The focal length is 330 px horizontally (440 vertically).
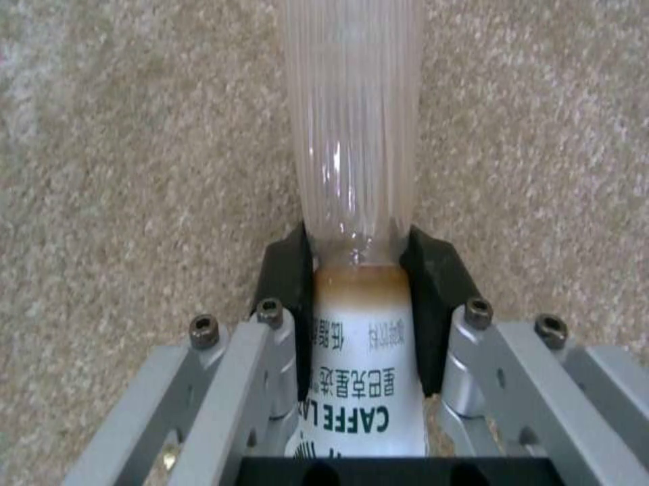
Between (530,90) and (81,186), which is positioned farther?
(530,90)

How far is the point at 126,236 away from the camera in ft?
0.429

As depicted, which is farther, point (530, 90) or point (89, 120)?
point (530, 90)

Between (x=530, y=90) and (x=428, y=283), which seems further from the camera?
(x=530, y=90)

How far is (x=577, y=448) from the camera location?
0.052 metres

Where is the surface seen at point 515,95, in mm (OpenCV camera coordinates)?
(94, -55, 161)

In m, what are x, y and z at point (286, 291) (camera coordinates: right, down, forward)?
(-0.011, 0.010, 0.095)

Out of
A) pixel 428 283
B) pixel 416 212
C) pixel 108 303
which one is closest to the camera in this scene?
pixel 428 283

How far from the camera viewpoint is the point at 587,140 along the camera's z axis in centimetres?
16.4

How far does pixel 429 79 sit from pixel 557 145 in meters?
0.069

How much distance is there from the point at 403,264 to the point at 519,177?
0.080 metres

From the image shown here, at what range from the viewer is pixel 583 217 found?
0.159 metres

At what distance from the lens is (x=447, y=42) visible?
15.8cm

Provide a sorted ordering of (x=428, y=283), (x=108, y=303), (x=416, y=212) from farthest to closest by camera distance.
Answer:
(x=416, y=212) > (x=108, y=303) > (x=428, y=283)

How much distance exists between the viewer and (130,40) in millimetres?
139

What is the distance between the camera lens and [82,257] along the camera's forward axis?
12.8 cm

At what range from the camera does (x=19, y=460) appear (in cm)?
11.9

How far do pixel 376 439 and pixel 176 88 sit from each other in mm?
129

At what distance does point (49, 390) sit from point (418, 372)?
0.134 m

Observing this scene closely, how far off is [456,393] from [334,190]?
6.0 cm

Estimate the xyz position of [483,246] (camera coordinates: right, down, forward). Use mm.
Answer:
(73, 1, 151)

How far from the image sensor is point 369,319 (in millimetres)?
103

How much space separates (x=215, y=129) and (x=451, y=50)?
0.114 m
